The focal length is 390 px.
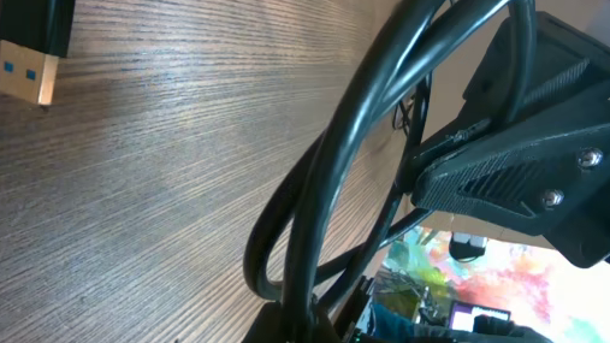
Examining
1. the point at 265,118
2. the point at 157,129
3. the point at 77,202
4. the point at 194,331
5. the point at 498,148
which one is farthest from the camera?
the point at 265,118

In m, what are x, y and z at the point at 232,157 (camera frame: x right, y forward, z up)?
(-0.044, 0.236, 0.009)

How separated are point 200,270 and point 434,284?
2.217m

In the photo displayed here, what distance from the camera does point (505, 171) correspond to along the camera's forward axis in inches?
5.25

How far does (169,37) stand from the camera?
6.89 inches

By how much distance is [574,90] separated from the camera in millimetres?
136

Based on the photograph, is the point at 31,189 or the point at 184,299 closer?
the point at 31,189

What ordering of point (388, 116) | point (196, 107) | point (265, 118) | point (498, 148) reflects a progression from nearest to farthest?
point (498, 148), point (196, 107), point (265, 118), point (388, 116)

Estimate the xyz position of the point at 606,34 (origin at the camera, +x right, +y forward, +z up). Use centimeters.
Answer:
(11.6, 15.3, 5.2)

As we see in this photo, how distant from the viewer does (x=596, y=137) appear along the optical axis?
0.418ft

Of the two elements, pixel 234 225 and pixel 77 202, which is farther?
pixel 234 225

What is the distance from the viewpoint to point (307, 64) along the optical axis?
31.2 cm

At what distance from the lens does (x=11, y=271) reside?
0.414 ft

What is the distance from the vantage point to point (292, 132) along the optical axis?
1.014 ft

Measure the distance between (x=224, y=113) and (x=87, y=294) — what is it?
11.5 cm

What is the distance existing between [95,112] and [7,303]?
0.240 feet

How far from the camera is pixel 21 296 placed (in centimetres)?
13.0

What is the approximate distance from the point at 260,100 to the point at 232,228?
8.4 centimetres

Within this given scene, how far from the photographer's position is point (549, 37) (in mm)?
150

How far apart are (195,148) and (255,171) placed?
0.217 ft

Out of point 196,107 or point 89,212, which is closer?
point 89,212

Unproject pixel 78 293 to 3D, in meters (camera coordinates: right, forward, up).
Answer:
(-0.091, 0.151, -0.049)

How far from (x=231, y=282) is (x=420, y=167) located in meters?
0.175
